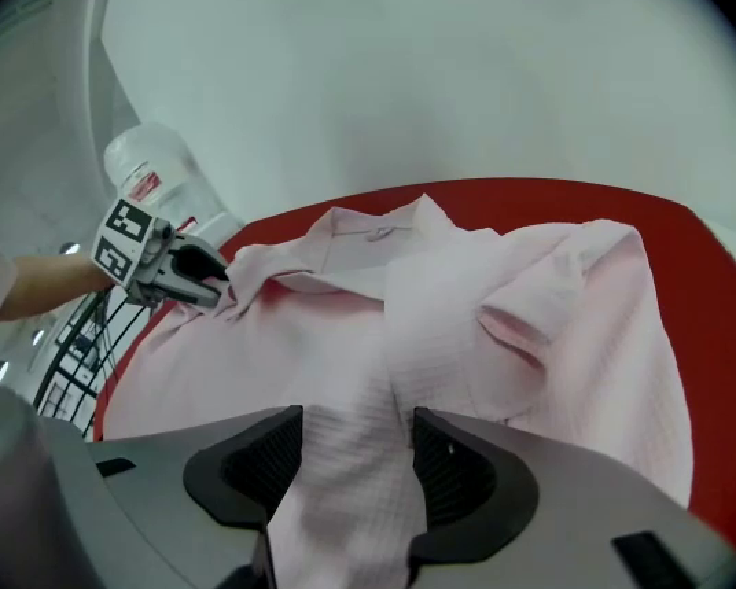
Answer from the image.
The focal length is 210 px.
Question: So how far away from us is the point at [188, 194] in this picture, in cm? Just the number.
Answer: 55.6

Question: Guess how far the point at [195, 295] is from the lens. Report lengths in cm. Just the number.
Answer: 22.4

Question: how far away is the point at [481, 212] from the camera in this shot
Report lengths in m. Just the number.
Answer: 0.241

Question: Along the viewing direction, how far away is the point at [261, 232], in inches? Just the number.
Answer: 20.3

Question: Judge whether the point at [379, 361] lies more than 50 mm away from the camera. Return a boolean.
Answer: true

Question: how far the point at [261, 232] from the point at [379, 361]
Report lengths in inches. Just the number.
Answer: 21.5

